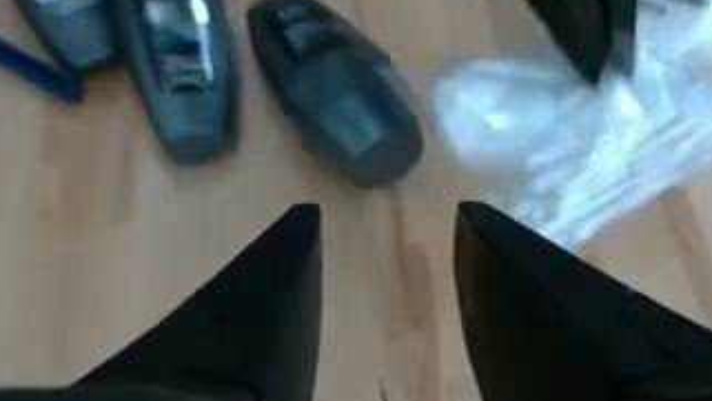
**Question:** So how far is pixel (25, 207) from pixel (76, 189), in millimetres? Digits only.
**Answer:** 20

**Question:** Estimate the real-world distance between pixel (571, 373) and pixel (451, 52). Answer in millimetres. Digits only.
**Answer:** 275

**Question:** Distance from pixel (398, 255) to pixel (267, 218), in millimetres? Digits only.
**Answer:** 52

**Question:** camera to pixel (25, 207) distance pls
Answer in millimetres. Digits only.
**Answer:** 277

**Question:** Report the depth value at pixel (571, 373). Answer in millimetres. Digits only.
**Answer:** 70

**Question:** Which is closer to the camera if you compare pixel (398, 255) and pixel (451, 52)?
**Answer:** pixel (398, 255)

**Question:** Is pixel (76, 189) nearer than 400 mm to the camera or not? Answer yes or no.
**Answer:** Yes.

